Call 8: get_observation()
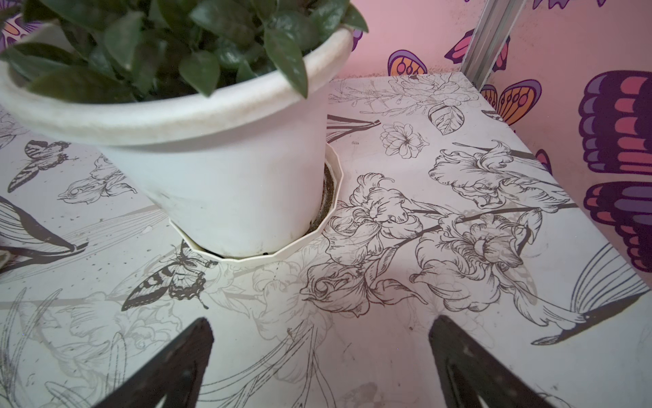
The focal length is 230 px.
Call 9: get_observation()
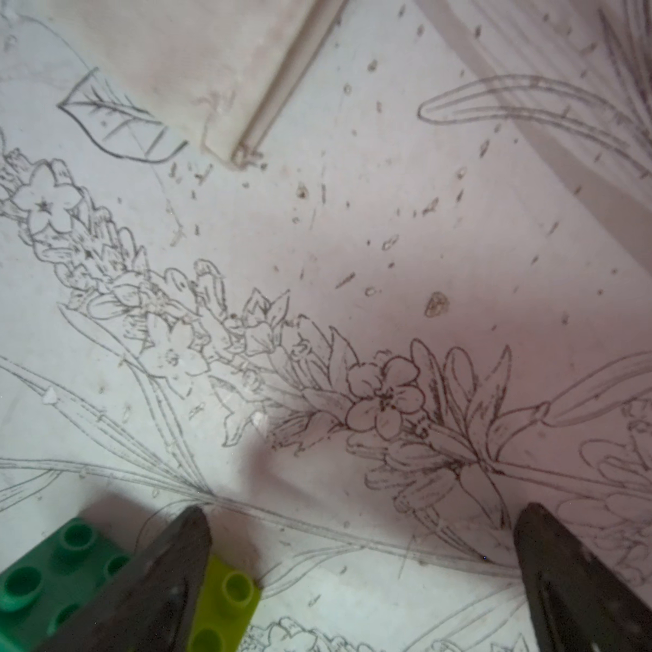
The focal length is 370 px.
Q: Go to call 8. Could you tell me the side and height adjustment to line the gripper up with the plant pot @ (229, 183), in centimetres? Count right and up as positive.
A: -4.7, 4.3
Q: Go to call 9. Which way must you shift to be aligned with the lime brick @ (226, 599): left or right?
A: left
